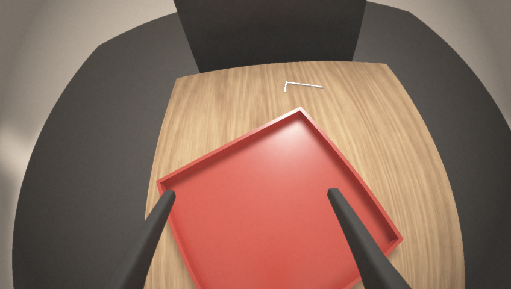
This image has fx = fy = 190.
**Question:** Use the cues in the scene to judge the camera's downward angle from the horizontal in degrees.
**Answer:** 59

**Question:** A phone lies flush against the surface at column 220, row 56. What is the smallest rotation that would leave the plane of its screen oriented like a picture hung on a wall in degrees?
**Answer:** 0

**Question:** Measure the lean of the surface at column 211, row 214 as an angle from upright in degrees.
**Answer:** 90

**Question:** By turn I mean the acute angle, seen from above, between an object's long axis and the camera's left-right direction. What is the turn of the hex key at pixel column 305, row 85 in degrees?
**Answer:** 13

